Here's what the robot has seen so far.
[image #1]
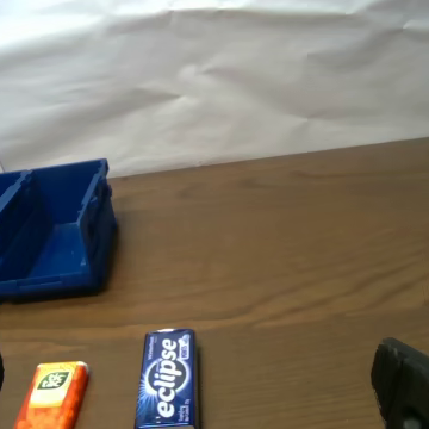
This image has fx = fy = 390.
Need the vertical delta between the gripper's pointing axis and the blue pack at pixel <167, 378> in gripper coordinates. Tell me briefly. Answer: 14.8 cm down relative to the gripper axis.
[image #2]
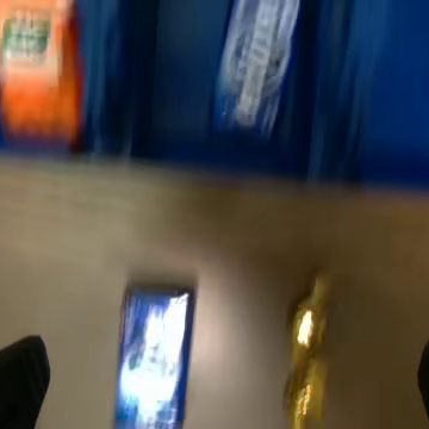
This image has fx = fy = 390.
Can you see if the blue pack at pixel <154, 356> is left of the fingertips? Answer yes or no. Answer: yes
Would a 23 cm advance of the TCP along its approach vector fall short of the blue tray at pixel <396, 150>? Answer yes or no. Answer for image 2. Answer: no
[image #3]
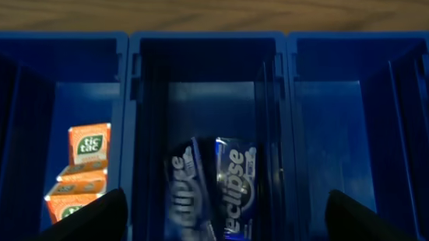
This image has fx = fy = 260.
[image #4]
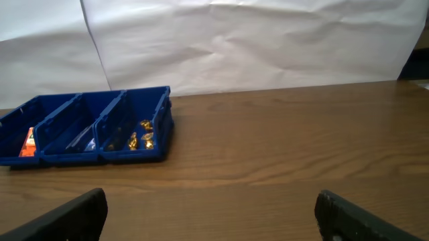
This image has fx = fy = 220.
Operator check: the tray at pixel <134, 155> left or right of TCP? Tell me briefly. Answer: Pretty sure it's left.
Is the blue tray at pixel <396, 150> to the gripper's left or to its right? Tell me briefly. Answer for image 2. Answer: For the blue tray at pixel <396, 150>, it's right.
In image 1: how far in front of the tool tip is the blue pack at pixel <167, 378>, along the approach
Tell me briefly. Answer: 10.9 cm forward.
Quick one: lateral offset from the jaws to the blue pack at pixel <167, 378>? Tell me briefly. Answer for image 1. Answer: 1.8 cm to the left, more or less.
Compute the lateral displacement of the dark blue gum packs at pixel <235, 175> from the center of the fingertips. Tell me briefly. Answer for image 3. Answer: Best guess: 0.3 cm to the right.
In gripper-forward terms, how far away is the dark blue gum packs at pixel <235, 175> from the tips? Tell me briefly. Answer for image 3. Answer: Close to 7.7 cm.
